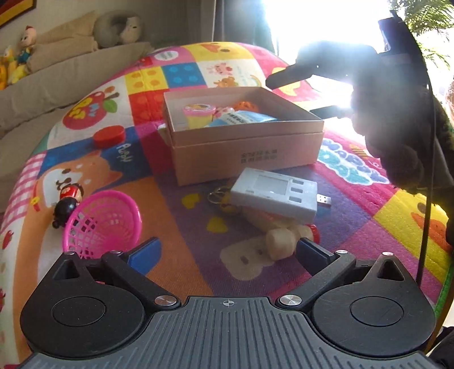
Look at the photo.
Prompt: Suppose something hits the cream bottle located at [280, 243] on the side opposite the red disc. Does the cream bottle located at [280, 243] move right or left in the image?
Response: left

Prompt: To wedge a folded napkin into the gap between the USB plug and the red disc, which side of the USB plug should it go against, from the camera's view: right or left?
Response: left

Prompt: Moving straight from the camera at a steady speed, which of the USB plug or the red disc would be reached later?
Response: the red disc

